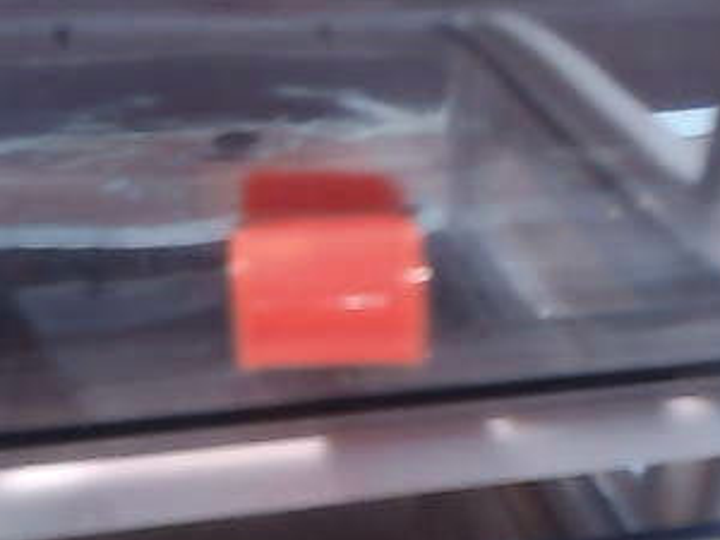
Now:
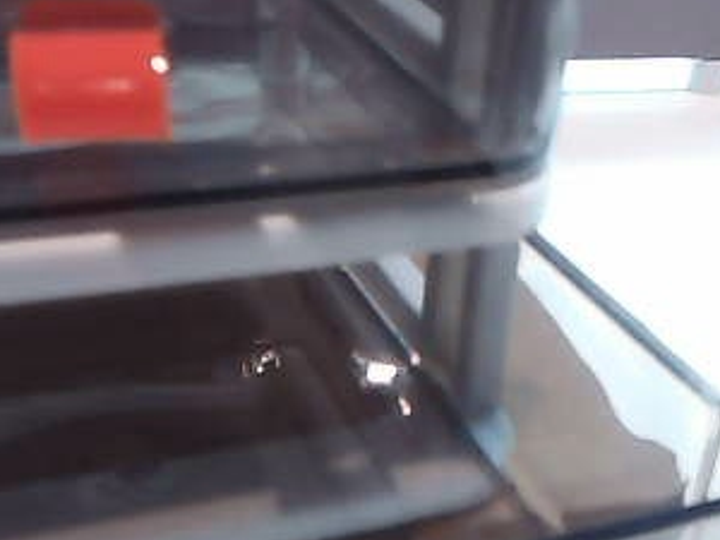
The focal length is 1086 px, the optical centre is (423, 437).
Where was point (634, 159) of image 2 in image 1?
out of view
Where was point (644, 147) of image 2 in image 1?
out of view
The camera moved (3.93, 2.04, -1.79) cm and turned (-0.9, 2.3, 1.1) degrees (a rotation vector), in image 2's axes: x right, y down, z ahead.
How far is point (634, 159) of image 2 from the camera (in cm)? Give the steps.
Match in image 1: out of view, so can't triangulate
Depth ≈ 59.7 cm
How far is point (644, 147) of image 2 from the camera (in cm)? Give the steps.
Match in image 1: out of view, so can't triangulate
Depth ≈ 61.3 cm
